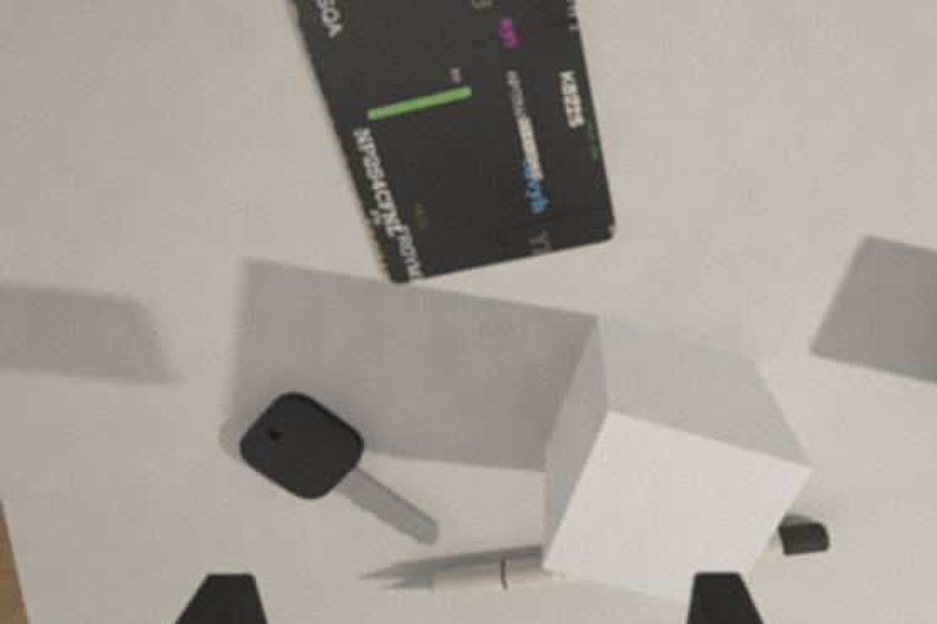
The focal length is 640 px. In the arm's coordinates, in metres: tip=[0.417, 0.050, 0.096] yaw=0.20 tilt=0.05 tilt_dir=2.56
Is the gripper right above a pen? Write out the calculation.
Pen: at (533, 570)
Where the gripper would land: (505, 406)
Offset right in the picture ≈ 0.007 m
Offset up in the picture ≈ -0.049 m
Picture right, in the arm's axes = (cos(yaw), sin(yaw)) = (cos(0.20), sin(0.20)) = (0.980, 0.199)
Picture up, in the arm's axes = (-sin(yaw), cos(yaw)) = (-0.199, 0.980)
Move = offset right × picture right + offset up × picture up = 0.007 × (0.980, 0.199) + (-0.049) × (-0.199, 0.980) = (0.017, -0.047) m
Goal = tip + move = (0.417, 0.050) + (0.017, -0.047) = (0.434, 0.003) m
Length of the move = √(0.017² + (-0.047)²) = 0.050 m
Lined up (within 0.02 m)? 0.050 ≥ 0.02, so no
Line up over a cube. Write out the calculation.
Cube: at (664, 464)
Where the gripper would land: (505, 406)
Offset right in the picture ≈ 0.034 m
Offset up in the picture ≈ 0.015 m, ignoring height (the point only appears below the landing spot because of the viewpoint)
Picture right, in the arm's axes = (cos(yaw), sin(yaw)) = (cos(0.20), sin(0.20)) = (0.980, 0.199)
Picture up, in the arm's axes = (-sin(yaw), cos(yaw)) = (-0.199, 0.980)
Move = offset right × picture right + offset up × picture up = 0.034 × (0.980, 0.199) + 0.015 × (-0.199, 0.980) = (0.030, 0.021) m
Goal = tip + move = (0.417, 0.050) + (0.030, 0.021) = (0.447, 0.071) m
Length of the move = √(0.030² + 0.021²) = 0.037 m
Already lined up (within 0.02 m)? 0.037 ≥ 0.02, so no
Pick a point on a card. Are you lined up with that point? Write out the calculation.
Card: at (450, 78)
Where the gripper would land: (505, 406)
Offset right in the picture ≈ -0.008 m
Offset up in the picture ≈ 0.079 m
Picture right, in the arm's axes = (cos(yaw), sin(yaw)) = (cos(0.20), sin(0.20)) = (0.980, 0.199)
Picture up, in the arm's axes = (-sin(yaw), cos(yaw)) = (-0.199, 0.980)
Move = offset right × picture right + offset up × picture up = -0.008 × (0.980, 0.199) + 0.079 × (-0.199, 0.980) = (-0.024, 0.076) m
Goal = tip + move = (0.417, 0.050) + (-0.024, 0.076) = (0.393, 0.126) m
Length of the move = √((-0.024)² + 0.076²) = 0.080 m
Lined up (within 0.02 m)? 0.080 ≥ 0.02, so no
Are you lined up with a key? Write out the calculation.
Key: at (324, 461)
Where the gripper would land: (505, 406)
Offset right in the picture ≈ -0.047 m
Offset up in the picture ≈ -0.015 m
Picture right, in the arm's axes = (cos(yaw), sin(yaw)) = (cos(0.20), sin(0.20)) = (0.980, 0.199)
Picture up, in the arm's axes = (-sin(yaw), cos(yaw)) = (-0.199, 0.980)
Move = offset right × picture right + offset up × picture up = -0.047 × (0.980, 0.199) + (-0.015) × (-0.199, 0.980) = (-0.043, -0.024) m
Goal = tip + move = (0.417, 0.050) + (-0.043, -0.024) = (0.374, 0.026) m
Length of the move = √((-0.043)² + (-0.024)²) = 0.049 m
Lined up (within 0.02 m)? 0.049 ≥ 0.02, so no
